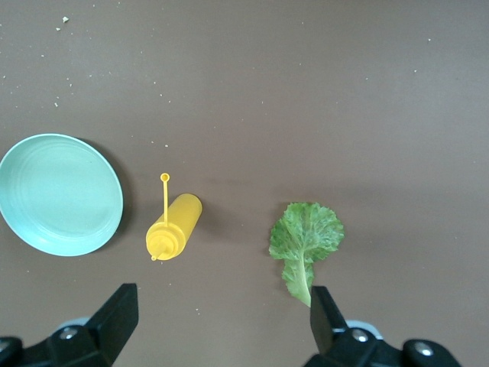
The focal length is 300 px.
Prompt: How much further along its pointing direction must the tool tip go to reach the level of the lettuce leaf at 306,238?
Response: 30.6 centimeters or so.

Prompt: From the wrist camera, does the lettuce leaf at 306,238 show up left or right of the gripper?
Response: From what I can see, right.

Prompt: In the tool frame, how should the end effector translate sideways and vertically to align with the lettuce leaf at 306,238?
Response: It's 10.9 centimeters right and 6.2 centimeters down.

